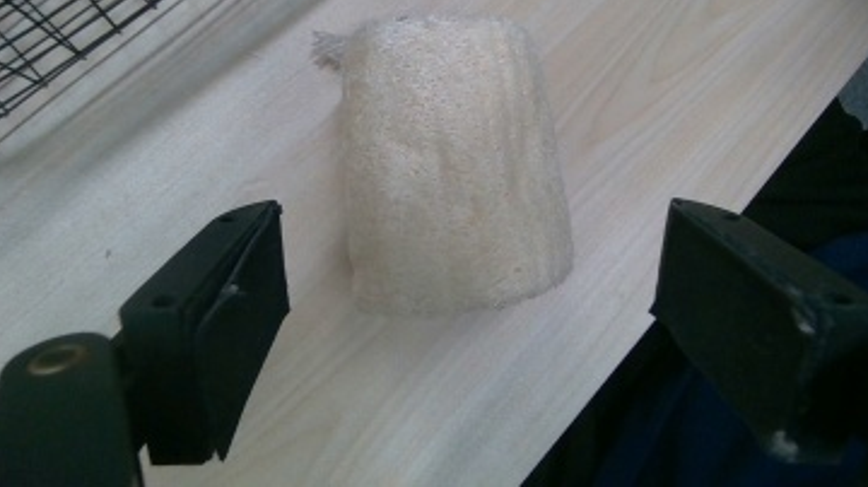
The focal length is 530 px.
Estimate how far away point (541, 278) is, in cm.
13.2
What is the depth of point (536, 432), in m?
0.198
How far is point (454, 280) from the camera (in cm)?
12.9
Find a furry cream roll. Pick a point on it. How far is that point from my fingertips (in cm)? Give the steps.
Where the fingertips would meet: pixel (466, 232), depth ~ 11.4 cm
Furry cream roll: pixel (459, 220), depth ~ 13.0 cm
Ahead = object depth - fingertip depth = 13.0 - 11.4 = 1.6 cm
Right of the fingertips ~ 0.0 cm
Down from the fingertips ~ -0.2 cm
Distance = sqrt(ahead**2 + right**2 + down**2) = sqrt(1.6**2 + 0.0**2 + (-0.2)**2) = 1.6 cm
